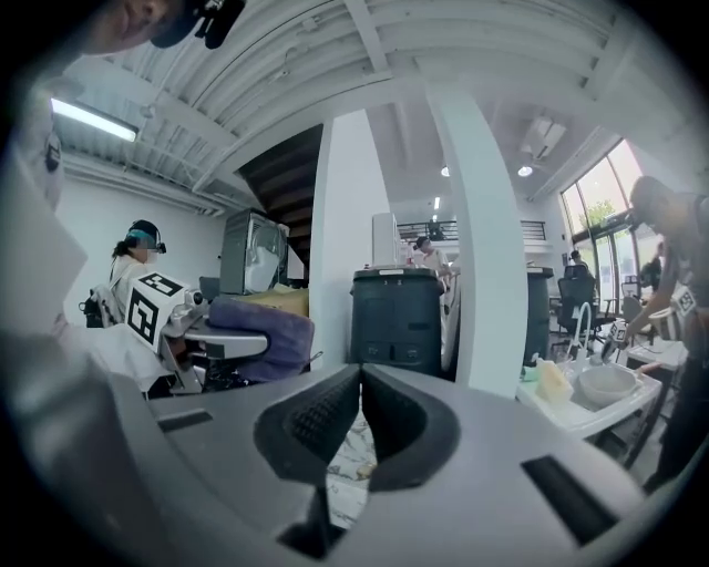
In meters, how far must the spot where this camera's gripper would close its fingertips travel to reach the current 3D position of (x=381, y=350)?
0.882

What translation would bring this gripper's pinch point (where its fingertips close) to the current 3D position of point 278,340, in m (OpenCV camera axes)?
(-0.090, 0.016, 0.076)

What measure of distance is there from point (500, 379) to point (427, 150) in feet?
15.410

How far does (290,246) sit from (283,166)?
129.5cm

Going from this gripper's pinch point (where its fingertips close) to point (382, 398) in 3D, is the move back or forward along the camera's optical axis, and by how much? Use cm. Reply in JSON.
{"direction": "back", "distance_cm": 2.3}

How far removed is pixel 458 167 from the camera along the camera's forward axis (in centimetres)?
55.7

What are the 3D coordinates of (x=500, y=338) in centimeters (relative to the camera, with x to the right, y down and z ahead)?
(49.6, 19.7, 47.2)

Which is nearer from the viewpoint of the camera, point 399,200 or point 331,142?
point 331,142

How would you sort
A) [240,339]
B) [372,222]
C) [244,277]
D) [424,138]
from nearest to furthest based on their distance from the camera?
[240,339] < [244,277] < [372,222] < [424,138]

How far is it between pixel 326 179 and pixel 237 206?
233.3 cm

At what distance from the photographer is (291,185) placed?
5.984ft

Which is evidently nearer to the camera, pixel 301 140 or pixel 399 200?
pixel 301 140

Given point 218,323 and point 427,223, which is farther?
point 427,223

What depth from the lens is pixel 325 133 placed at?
3.420 feet

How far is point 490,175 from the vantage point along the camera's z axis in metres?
0.498

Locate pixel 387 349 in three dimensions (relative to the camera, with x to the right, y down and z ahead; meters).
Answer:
(0.154, 0.379, 0.902)

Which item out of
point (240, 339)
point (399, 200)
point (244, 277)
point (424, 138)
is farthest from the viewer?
point (399, 200)

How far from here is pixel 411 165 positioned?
12.638 feet

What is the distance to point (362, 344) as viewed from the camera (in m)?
0.950

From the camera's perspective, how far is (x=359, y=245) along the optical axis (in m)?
1.559

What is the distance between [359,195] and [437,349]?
1.525 m

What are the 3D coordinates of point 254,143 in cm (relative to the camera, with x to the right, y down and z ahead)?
(-103.5, -136.6, 118.3)

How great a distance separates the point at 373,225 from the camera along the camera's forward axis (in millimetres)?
2028

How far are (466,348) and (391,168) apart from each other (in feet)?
15.851

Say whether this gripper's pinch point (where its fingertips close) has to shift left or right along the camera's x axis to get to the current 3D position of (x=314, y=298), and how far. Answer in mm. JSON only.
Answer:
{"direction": "left", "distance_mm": 269}

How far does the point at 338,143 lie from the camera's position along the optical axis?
3.684 feet

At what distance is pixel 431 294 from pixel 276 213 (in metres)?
2.358
